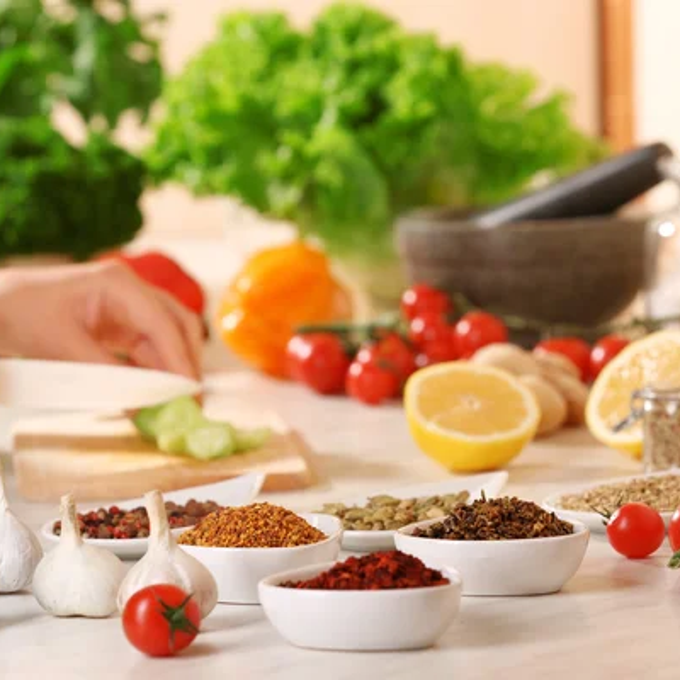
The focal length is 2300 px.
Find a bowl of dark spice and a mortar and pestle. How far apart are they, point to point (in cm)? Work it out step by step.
Bowl of dark spice: pixel (362, 604), depth ≈ 90.7 cm
Mortar and pestle: pixel (543, 245), depth ≈ 157.8 cm
Offset in the image plane ≈ 21.4 cm
Depth offset = 157.8 - 90.7 = 67.1 cm
Distance = √(offset in the image plane² + depth offset²) = √(21.4² + 67.1²) = 70.4 cm
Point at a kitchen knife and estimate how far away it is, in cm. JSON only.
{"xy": [82, 386], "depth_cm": 121.9}
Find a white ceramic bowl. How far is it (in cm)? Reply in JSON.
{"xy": [204, 493], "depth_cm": 111.8}
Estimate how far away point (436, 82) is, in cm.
177.7
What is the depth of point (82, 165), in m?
1.84
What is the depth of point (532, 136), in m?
1.90
